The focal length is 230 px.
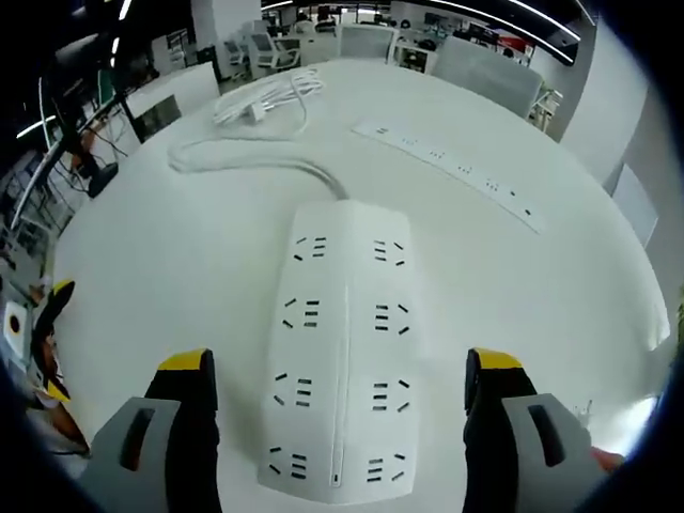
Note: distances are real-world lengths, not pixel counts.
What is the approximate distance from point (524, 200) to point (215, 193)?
0.379 m

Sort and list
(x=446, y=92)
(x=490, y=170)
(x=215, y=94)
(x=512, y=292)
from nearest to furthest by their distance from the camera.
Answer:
(x=512, y=292) → (x=490, y=170) → (x=446, y=92) → (x=215, y=94)

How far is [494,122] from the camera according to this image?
364 millimetres

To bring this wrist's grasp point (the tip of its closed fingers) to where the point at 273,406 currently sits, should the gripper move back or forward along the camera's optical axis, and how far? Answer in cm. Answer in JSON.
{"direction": "back", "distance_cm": 3.2}

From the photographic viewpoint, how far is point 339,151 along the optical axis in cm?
24.7

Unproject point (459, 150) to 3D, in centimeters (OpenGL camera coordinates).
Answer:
(16.9, 14.9, -26.6)

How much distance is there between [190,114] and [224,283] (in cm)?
48.8

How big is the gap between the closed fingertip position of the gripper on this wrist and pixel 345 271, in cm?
4.6

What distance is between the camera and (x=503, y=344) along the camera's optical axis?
0.133 metres

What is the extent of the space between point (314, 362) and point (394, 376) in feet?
0.138

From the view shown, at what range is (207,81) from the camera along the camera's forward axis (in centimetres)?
119.6

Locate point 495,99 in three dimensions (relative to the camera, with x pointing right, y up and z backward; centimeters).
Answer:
(61.9, 61.9, -58.0)

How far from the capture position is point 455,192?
0.706ft

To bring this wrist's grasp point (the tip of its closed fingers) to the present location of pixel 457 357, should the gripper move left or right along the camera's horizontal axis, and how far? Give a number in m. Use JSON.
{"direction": "right", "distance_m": 0.071}

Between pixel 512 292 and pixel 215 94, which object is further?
pixel 215 94

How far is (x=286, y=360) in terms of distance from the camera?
110 millimetres

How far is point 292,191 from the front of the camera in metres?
0.210

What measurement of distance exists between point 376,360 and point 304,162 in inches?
8.29

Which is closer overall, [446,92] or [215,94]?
[446,92]

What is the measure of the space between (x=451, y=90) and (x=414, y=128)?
0.399m

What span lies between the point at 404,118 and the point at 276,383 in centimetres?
38.4

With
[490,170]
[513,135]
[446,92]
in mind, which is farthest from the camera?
[446,92]

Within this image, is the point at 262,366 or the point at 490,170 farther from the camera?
the point at 490,170

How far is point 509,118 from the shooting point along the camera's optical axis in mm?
414

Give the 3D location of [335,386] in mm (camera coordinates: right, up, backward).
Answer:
(-3, -66, -100)

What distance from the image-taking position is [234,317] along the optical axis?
14.5 centimetres

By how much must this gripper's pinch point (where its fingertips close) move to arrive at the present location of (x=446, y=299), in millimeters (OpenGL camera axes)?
(68, 21, -26)
